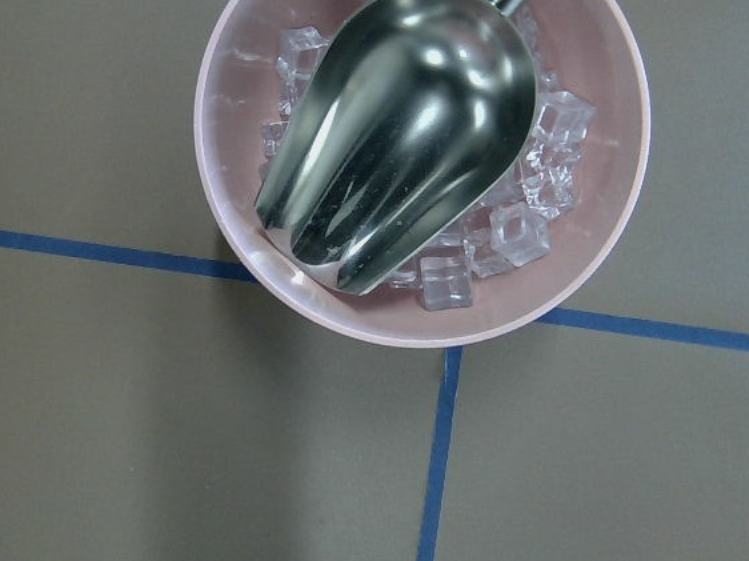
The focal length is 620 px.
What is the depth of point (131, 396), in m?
0.370
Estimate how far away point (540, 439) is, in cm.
36.3
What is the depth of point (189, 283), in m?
0.370
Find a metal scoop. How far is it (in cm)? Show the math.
Position in the image: (413, 117)
Edges: (329, 47), (520, 147)
Span in pixels = √((520 - 329)² + (147 - 47)²) = 216 px
Actual span ≈ 9.7 cm
Distance = focal length × actual span / span in pixels = 620 × 9.7 / 216 = 27.8 cm
